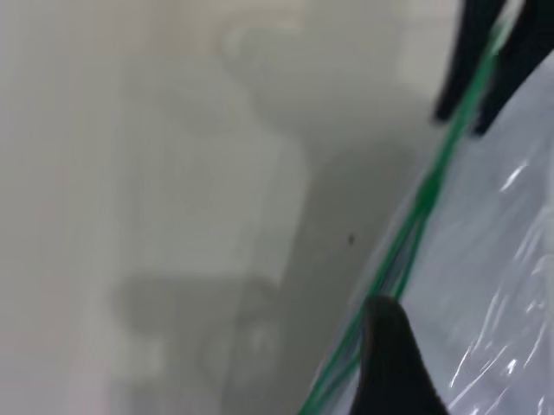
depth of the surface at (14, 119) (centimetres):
33
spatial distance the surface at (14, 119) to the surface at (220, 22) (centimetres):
14
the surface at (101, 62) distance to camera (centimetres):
34
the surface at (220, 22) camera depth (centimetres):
36
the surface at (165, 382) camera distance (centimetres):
31
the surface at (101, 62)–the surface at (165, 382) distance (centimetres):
20
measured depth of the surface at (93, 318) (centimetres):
31
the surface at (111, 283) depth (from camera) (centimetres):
32
